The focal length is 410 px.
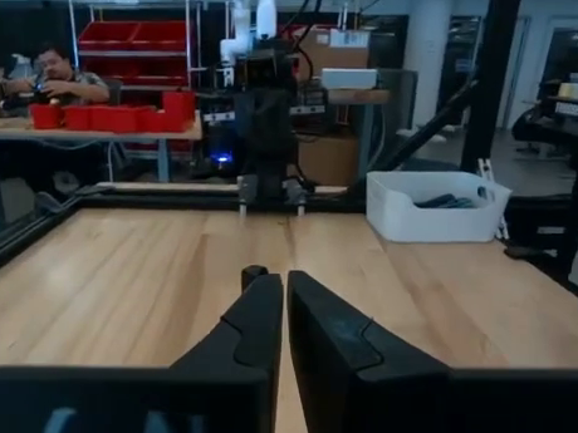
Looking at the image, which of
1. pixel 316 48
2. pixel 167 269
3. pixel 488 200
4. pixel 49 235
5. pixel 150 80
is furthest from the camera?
pixel 150 80

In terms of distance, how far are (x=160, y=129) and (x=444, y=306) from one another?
1.97 m

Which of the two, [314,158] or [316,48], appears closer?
[314,158]

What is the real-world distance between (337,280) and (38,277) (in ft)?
1.24

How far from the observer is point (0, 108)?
237.9 cm

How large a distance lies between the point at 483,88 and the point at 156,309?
631 mm

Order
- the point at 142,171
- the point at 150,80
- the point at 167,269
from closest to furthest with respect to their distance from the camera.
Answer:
the point at 167,269 < the point at 142,171 < the point at 150,80

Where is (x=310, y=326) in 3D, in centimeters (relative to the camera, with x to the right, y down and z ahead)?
(0.4, 2.2, 8.2)

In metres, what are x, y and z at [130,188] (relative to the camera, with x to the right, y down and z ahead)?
(-0.333, -0.058, 0.826)

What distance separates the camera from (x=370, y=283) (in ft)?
1.71

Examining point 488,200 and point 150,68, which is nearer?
point 488,200

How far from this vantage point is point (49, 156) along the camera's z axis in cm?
286.7

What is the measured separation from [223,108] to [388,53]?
420.2 centimetres

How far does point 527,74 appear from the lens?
4.83 meters

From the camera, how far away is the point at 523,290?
0.52m

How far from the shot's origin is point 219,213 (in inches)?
29.35

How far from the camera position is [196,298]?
46.0 centimetres

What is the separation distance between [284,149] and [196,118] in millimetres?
1775

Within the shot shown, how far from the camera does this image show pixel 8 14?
372.5cm

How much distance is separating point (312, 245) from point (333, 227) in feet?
0.30

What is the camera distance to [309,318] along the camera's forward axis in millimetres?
83

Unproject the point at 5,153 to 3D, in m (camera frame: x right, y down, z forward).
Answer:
(-2.175, -0.484, 2.927)

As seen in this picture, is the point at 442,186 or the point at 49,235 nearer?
the point at 49,235
